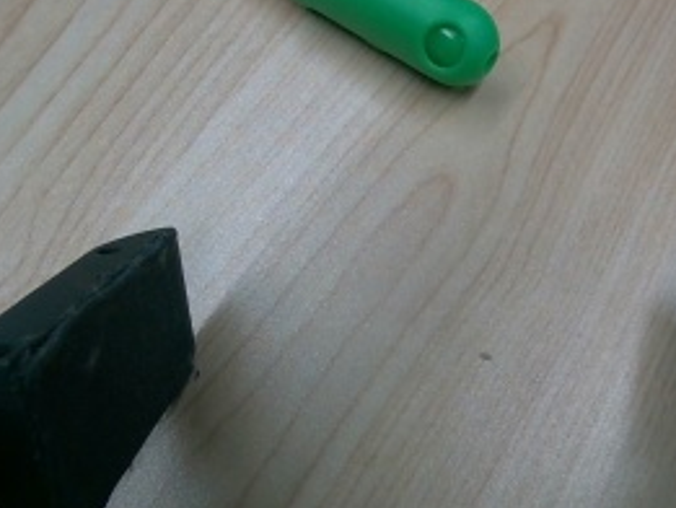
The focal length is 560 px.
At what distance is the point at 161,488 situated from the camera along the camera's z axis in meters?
0.091

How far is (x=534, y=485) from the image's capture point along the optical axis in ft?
0.276

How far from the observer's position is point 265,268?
0.105m

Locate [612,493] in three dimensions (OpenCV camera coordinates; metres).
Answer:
(0.043, 0.038, 0.082)

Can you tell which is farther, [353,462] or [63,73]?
[63,73]

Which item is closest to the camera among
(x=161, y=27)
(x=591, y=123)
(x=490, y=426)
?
(x=490, y=426)

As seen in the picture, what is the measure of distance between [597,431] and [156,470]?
7.1 centimetres

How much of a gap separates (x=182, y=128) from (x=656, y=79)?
0.100 metres

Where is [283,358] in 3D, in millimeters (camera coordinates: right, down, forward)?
(-9, 18, 97)

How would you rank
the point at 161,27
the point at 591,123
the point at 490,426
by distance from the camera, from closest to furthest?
1. the point at 490,426
2. the point at 591,123
3. the point at 161,27

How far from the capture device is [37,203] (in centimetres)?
11.6

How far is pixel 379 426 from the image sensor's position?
91mm

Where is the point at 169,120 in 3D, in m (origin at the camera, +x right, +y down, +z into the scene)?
(-0.034, -0.027, 0.121)

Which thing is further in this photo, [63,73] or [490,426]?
[63,73]

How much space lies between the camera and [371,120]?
0.381 ft

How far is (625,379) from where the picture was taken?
0.089 m

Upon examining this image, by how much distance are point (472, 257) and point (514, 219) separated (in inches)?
0.45

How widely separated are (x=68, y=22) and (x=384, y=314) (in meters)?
0.100

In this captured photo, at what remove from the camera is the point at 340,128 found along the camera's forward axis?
0.381ft

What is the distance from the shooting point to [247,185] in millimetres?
113

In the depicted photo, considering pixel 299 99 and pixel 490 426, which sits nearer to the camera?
pixel 490 426

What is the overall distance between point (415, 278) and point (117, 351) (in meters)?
0.051

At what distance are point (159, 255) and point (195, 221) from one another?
33 mm
